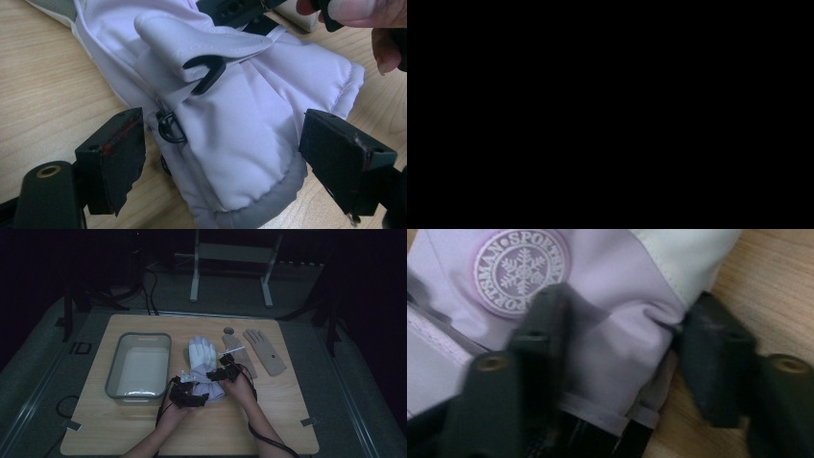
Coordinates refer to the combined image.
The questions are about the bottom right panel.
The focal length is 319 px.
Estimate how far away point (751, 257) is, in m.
0.12
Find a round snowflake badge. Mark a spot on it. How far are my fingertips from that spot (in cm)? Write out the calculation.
Where the fingertips would meet: at (614, 316), depth ≈ 11.2 cm
Round snowflake badge: at (521, 269), depth ≈ 9.1 cm
Forward = object depth - fingertip depth = 9.1 - 11.2 = -2.1 cm
Right of the fingertips ≈ -2.8 cm
Down from the fingertips ≈ -1.5 cm
Straight-line distance = √(forward² + right² + down²) = √((-2.1)² + (-2.8)² + (-1.5)²) = 3.8 cm
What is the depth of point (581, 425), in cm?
8.4
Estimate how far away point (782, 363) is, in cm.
6.9
